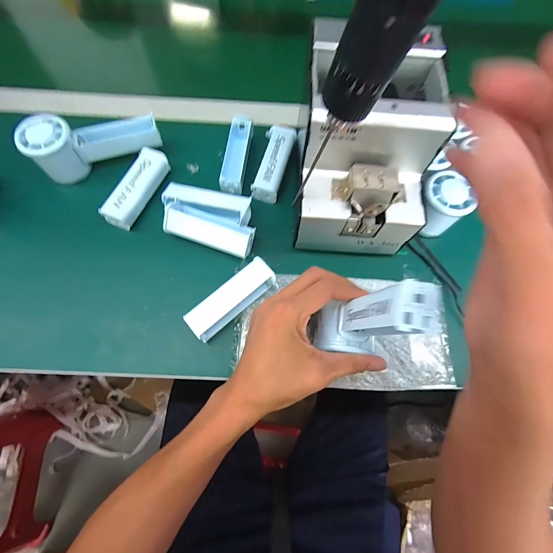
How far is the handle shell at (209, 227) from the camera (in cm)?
34.8
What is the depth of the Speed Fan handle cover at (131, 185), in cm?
36.7
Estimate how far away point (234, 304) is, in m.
0.306
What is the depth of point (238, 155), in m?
0.376
